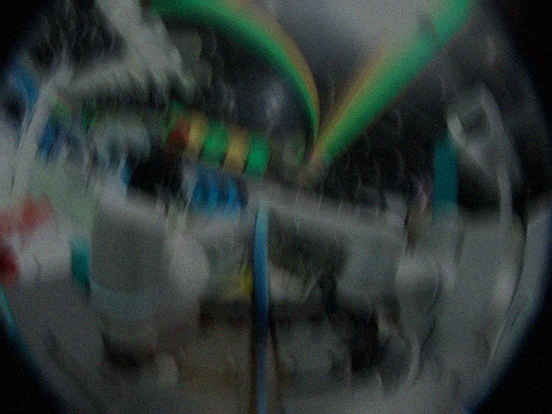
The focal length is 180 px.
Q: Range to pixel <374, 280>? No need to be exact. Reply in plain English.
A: The distance between the lens and pixel <374, 280> is 29 cm.
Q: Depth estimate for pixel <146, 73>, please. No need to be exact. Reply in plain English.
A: From the lens, pixel <146, 73> is about 382 cm away.
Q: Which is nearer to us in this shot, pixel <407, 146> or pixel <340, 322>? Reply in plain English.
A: Of pixel <407, 146> and pixel <340, 322>, the one in front from the camera's view is pixel <340, 322>.
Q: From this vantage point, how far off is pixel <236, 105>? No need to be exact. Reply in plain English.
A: Seen from the camera, pixel <236, 105> lies at a depth of 608 cm.
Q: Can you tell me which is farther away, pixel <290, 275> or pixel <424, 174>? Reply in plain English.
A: Between pixel <290, 275> and pixel <424, 174>, the more distant from the lens is pixel <424, 174>.
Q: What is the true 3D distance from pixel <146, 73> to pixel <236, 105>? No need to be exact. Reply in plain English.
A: A string stretched from pixel <146, 73> to pixel <236, 105> would measure 375 cm.
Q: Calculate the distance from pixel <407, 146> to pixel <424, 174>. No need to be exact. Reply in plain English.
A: Pixel <424, 174> lies at a distance from pixel <407, 146> of about 177 cm.
